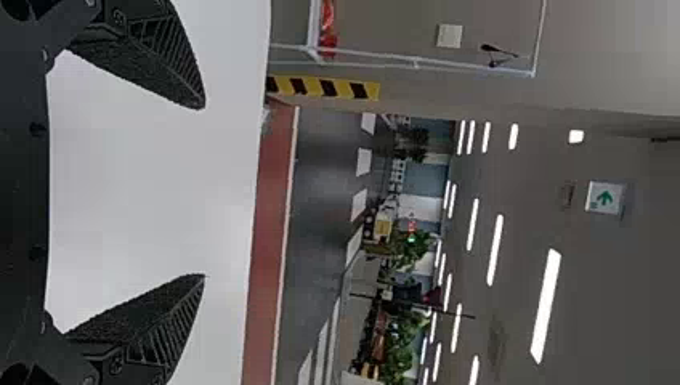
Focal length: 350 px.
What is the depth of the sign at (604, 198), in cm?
267.9
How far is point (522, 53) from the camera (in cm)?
187.5
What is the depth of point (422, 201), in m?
12.482
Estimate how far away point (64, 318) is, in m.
0.281
